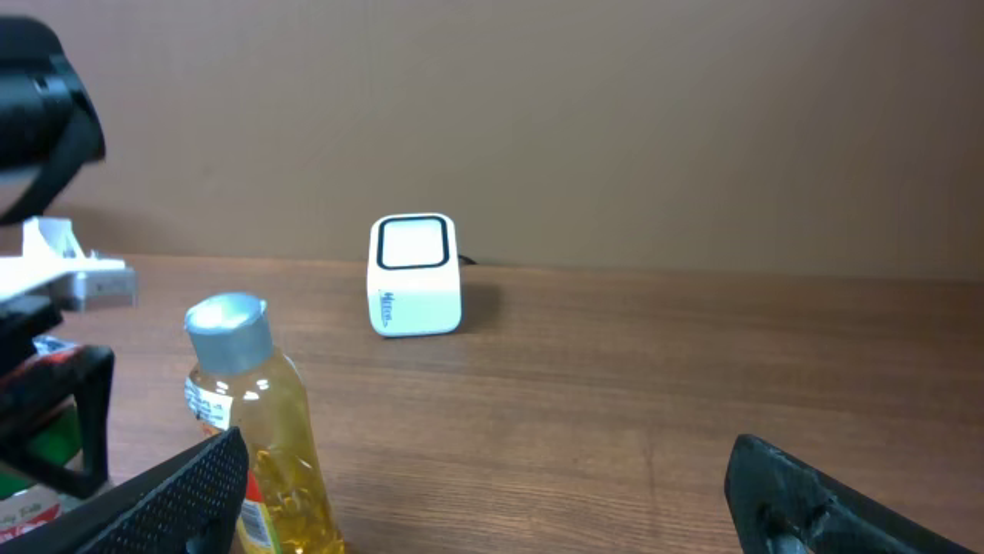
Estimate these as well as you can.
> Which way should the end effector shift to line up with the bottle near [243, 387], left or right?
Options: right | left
left
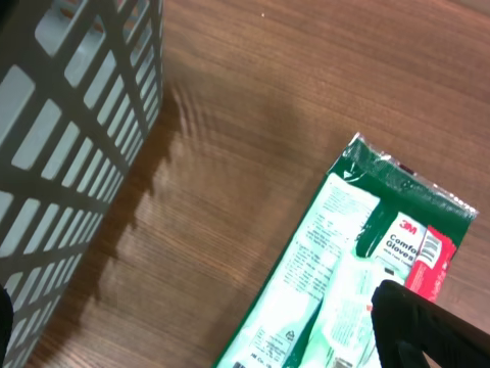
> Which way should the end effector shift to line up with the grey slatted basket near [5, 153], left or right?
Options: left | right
left
